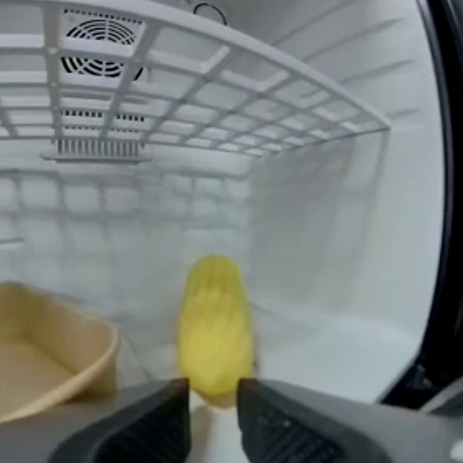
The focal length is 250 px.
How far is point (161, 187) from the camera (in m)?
0.254
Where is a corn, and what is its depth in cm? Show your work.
Pixel: (215, 323)
Endpoints: (177, 331), (252, 331)
Span in pixels = 252 - 177 = 75 px
Actual span ≈ 4.2 cm
Depth = focal length * actual span / span in pixels = 250 * 4.2 / 75 = 14.0 cm
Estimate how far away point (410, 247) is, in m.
0.157
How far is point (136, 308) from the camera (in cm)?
25.1
